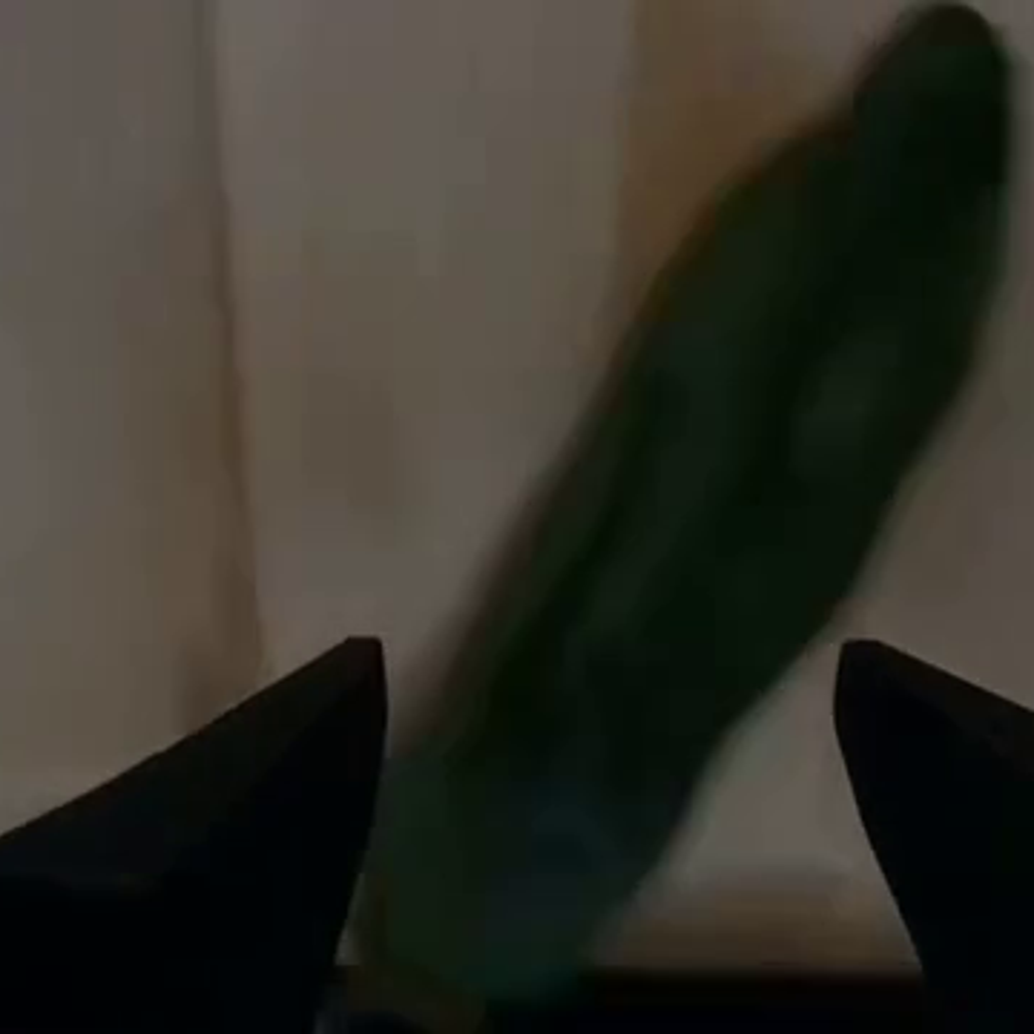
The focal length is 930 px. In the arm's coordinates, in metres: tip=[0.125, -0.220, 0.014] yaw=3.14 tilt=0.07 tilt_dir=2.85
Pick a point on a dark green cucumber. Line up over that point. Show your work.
Dark green cucumber: pixel (765, 492)
Spot straight below the gripper: (600, 603)
Gap right in the picture ≈ 0.022 m
Gap up in the picture ≈ 0.016 m
Picture right, in the arm's axes = (cos(yaw), sin(yaw)) = (cos(3.14), sin(3.14)) = (-1.000, 0.002)
Picture up, in the arm's axes = (-sin(yaw), cos(yaw)) = (-0.002, -1.000)
Move = gap right * picture right + gap up * picture up = 0.022 * (-1.000, 0.002) + 0.016 * (-0.002, -1.000) = (-0.022, -0.016) m
New position = tip + move = (0.125, -0.220) + (-0.022, -0.016) = (0.103, -0.236) m
Length of the move = sqrt((-0.022)^2 + (-0.016)^2) = 0.027 m
Lined up before the move (within 0.02 m)? 0.027 >= 0.02, so no
